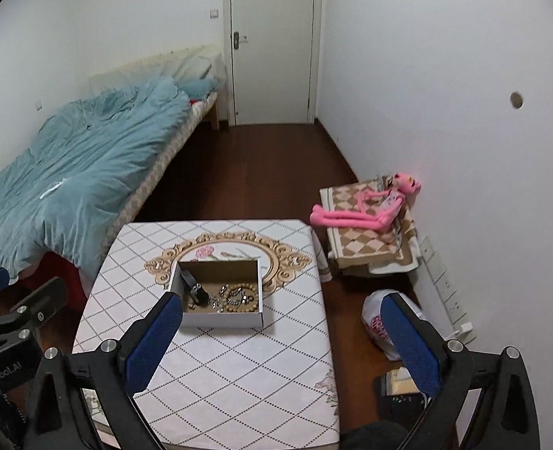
> Could you estimate how far point (333, 37) is from the camera? In metres, please. No need to be exact.
Roughly 1.5 m from the viewpoint.
> What is the depth separation between point (191, 199) and point (253, 54), the farther of the two? In metres, please. No need to be exact.
0.4 m, approximately.
> For my depth test, please say which of point (343, 124) and point (329, 264) is the farther object.
Point (343, 124) is further away.
> How much farther than point (87, 263) is point (139, 75) from the camera? In metres, please. No need to be exact.
Depth difference is 1.3 m.
> What is the distance between point (87, 263) and point (333, 37), measured point to point? In metres, please. No need to be exact.
About 2.2 m, straight-line.
